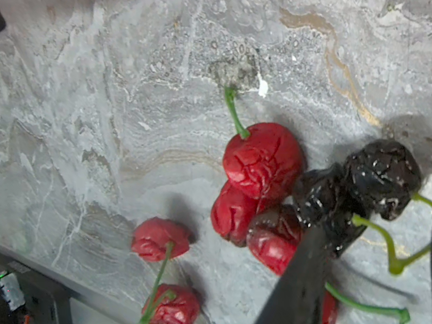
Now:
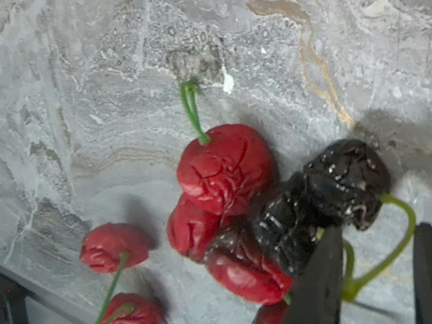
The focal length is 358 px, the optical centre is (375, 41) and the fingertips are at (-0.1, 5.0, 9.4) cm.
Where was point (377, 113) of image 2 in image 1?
[391, 108]
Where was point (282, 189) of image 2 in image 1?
[323, 177]
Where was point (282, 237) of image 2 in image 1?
[321, 217]
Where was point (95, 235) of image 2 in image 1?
[143, 227]
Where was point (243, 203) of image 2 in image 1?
[277, 189]
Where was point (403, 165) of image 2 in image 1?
[415, 152]
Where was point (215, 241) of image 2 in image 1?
[256, 221]
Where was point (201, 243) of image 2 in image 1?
[240, 226]
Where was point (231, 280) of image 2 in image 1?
[271, 256]
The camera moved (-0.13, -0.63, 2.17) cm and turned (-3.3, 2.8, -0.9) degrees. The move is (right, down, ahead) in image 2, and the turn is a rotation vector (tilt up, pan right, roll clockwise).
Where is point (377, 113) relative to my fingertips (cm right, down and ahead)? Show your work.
Match in image 1: (391, 108)
Lens distortion: small
Without the rotation = (391, 108) rotated by (3.3, -2.8, 0.9) degrees = (373, 87)
Shift in y = 87 - 113 = -26 px
Pixels from centre = 87 - 41 = 46 px
Depth = (focal length · move down - pixels from centre · move ahead) / shift = (358 · (-0.63) - 46 · 2.17) / (-26) = (-225.54 - 99.82) / (-26) = -325.36 / (-26) = 12.5 cm
Right of the camera = (x - centre x) · depth / focal length = (377 - 375) · 12.5 / 358 = 0.1 cm
Down from the camera = (y - centre y) · depth / focal length = (113 - 41) · 12.5 / 358 = 2.5 cm
Offset = (right, down, depth) - fingertips = (0.1, 2.5, 12.5) - (-0.1, 5.0, 9.4) = (0.2, -2.5, 3.1) cm
Between the fingers? no
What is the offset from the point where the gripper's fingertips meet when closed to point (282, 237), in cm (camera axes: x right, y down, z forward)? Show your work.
Match in image 1: (321, 217)
Lens distortion: small
Without the rotation = (321, 217) rotated by (3.3, -2.8, 0.9) degrees = (302, 192)
Shift in y = 192 - 237 = -45 px
Pixels from centre = 192 - 41 = 151 px
Depth = (focal length · move down - pixels from centre · move ahead) / shift = (358 · (-0.63) - 151 · 2.17) / (-45) = (-225.54 - 327.67) / (-45) = -553.21 / (-45) = 12.3 cm
Right of the camera ≈ -3.2 cm
Down from the camera ≈ 6.3 cm
Offset = (right, down, depth) - fingertips = (-3.2, 6.3, 12.3) - (-0.1, 5.0, 9.4) = (-3.1, 1.3, 2.9) cm
Between the fingers? no
